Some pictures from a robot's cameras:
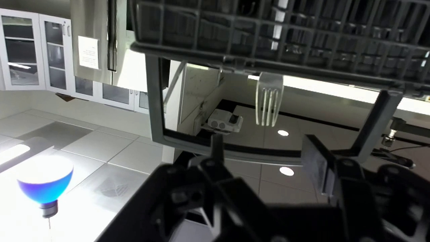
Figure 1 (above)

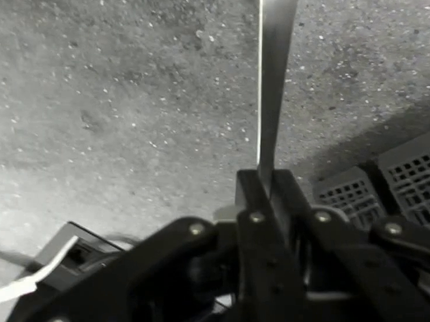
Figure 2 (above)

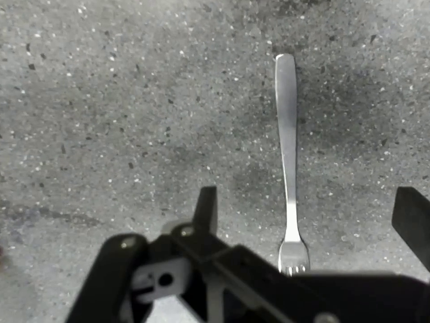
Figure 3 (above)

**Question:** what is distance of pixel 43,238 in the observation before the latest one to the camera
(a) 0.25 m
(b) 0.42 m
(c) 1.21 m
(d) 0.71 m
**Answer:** (b)

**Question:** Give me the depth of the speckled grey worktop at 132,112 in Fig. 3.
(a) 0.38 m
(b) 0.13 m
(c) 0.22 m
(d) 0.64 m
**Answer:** (c)

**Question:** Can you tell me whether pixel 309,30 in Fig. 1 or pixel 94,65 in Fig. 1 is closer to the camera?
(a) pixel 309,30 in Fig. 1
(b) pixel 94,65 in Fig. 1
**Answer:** (a)

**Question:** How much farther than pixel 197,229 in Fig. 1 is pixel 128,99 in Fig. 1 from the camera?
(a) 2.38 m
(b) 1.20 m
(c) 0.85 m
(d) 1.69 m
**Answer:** (c)

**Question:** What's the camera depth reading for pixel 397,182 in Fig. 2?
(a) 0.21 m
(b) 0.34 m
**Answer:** (b)

